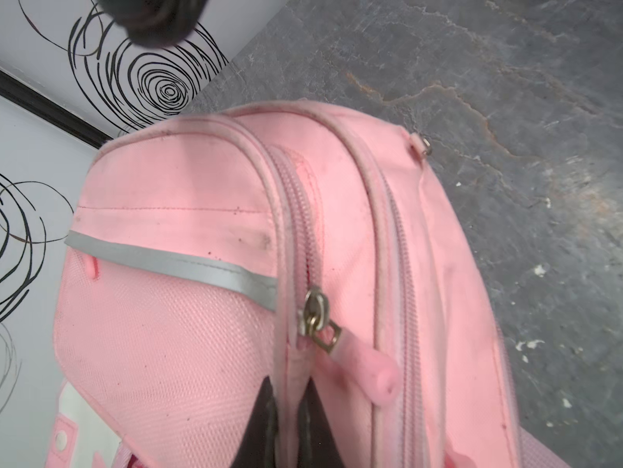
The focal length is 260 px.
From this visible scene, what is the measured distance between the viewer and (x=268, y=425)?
67 millimetres

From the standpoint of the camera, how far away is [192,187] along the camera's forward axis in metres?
0.12

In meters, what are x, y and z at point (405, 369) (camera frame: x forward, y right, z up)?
(0.095, 0.033, -0.045)

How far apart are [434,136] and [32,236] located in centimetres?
65.2

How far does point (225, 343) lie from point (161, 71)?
2.042 ft

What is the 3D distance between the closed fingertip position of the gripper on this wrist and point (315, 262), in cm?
4.4

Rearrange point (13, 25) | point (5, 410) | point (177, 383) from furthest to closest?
point (13, 25)
point (5, 410)
point (177, 383)

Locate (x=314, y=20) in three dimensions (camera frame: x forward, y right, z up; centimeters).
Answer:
(37.7, 0.2, 28.3)

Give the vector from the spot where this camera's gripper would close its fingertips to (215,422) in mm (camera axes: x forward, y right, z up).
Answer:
(13, -32, -22)

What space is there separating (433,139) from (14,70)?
75.7 cm

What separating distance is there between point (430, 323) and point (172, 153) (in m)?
0.14

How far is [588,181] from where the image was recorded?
16.8 cm

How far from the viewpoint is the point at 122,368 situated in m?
0.14

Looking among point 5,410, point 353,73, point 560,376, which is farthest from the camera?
point 5,410

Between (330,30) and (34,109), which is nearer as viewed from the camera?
(330,30)

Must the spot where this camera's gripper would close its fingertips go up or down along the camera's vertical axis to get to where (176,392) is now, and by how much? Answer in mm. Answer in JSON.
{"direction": "down", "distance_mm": 18}

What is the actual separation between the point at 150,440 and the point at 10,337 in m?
0.47

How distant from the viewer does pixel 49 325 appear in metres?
0.41

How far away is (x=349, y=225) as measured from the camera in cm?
10.2

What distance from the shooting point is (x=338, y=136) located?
11.2 cm

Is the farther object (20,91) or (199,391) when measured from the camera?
(20,91)

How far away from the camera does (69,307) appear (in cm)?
17.5

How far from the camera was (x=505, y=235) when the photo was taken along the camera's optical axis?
179 mm

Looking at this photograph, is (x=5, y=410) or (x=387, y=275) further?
(x=5, y=410)

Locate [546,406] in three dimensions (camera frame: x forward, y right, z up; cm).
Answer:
(14.5, 12.0, -8.3)

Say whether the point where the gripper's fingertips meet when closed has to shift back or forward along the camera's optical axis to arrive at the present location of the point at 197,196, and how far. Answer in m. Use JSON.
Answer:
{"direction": "forward", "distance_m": 0.022}

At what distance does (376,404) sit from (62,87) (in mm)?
765
